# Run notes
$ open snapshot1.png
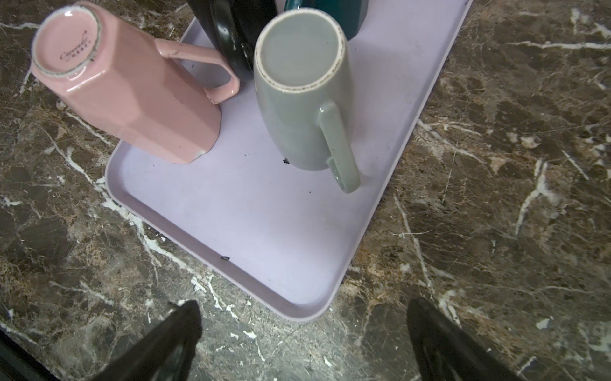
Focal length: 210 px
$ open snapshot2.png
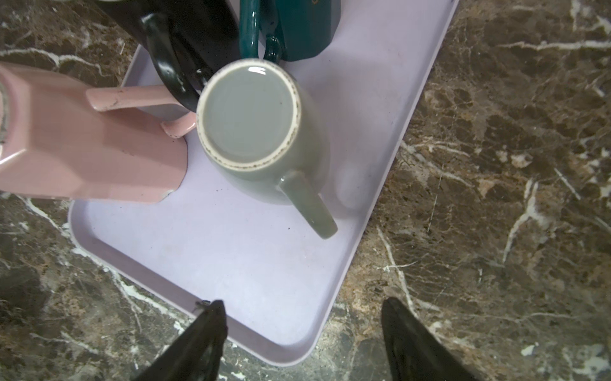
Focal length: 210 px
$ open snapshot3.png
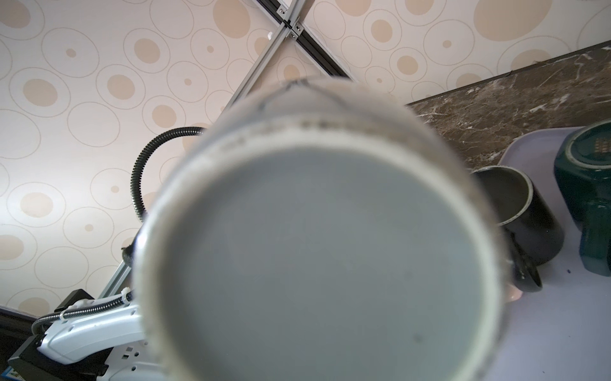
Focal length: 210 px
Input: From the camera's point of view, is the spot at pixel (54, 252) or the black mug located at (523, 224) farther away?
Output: The spot at pixel (54, 252), it's more distant.
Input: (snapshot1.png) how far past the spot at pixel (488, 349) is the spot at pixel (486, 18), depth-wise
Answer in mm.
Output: About 46mm further away.
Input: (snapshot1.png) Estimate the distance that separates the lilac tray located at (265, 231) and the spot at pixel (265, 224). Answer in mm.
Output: Straight line: 6mm.
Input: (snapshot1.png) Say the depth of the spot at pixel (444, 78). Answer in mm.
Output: About 217mm from the camera.
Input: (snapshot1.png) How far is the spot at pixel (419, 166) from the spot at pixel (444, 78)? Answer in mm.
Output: About 91mm, straight-line.
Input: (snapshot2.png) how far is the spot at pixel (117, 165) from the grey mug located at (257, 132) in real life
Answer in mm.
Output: My estimate is 119mm.
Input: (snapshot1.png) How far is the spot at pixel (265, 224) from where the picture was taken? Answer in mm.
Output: About 212mm from the camera.
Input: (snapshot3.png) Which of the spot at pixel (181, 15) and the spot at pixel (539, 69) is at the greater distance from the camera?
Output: I'd go with the spot at pixel (181, 15).
